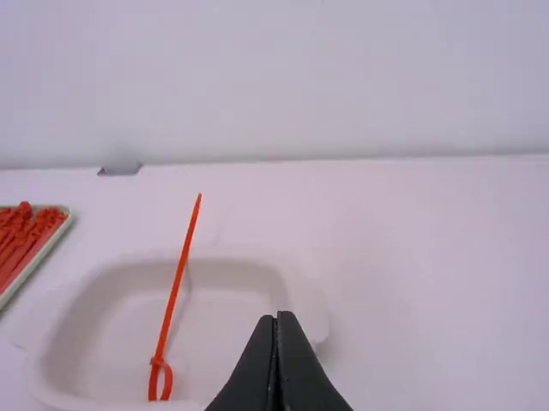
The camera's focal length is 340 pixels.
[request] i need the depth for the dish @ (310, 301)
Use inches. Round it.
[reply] 11
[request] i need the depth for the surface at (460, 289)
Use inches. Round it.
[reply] 13
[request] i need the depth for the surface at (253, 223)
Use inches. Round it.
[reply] 17
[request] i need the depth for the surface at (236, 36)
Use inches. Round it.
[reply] 19
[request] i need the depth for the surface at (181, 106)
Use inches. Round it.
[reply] 21
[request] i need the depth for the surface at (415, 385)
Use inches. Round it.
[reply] 10
